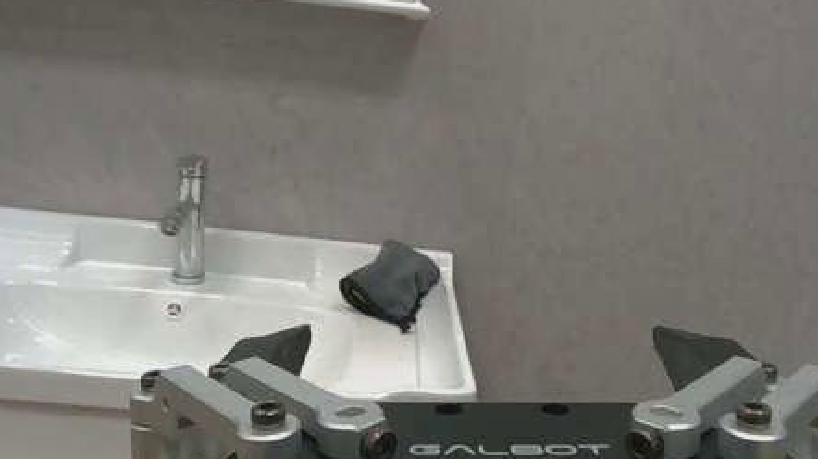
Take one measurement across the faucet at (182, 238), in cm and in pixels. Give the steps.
Real span ≈ 18.5 cm
Opposite edges: (181, 284), (185, 156)
Span in pixels = √((185 - 181)² + (284 - 156)²) = 128 px
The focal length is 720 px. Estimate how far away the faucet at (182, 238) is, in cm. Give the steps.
Distance from the camera = focal length × real span / span in pixels = 720 × 18.5 / 128 = 104.1 cm
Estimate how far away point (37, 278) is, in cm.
101.4
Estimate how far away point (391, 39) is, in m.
1.05
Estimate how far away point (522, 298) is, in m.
1.12
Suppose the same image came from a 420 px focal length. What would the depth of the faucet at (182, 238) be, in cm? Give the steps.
Distance from the camera = focal length × real span / span in pixels = 420 × 18.5 / 128 = 60.7 cm
